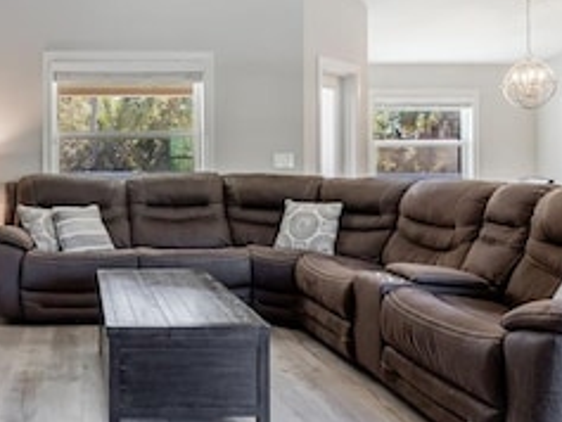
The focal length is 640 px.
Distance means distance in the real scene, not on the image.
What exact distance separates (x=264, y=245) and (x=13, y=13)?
2.90 meters

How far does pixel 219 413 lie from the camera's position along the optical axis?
274 centimetres

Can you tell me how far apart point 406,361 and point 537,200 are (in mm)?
1209

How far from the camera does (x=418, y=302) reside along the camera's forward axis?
329 cm

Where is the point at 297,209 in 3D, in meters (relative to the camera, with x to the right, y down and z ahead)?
(0.08, -0.02, 5.30)

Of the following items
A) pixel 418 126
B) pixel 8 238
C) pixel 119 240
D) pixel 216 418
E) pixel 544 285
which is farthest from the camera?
pixel 418 126

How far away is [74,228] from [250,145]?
1.86 meters

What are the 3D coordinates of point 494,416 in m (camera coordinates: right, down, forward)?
(0.71, 0.73, 2.72)

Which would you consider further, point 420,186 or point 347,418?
point 420,186

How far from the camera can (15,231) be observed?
14.2 ft

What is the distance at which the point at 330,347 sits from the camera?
4.18 m

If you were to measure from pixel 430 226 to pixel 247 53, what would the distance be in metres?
2.23

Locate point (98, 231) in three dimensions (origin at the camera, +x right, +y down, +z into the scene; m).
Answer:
(-1.40, 0.16, 4.78)

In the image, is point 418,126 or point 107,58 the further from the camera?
point 418,126

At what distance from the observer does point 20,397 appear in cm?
296

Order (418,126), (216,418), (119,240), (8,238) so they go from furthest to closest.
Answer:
1. (418,126)
2. (119,240)
3. (8,238)
4. (216,418)

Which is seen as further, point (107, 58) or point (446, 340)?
point (107, 58)

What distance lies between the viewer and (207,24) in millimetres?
5624

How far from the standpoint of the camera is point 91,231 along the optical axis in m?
4.75

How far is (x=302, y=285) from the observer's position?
4.55m

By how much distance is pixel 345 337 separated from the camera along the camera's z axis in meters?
3.91

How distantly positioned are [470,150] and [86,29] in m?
6.48

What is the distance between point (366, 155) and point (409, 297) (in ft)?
12.4
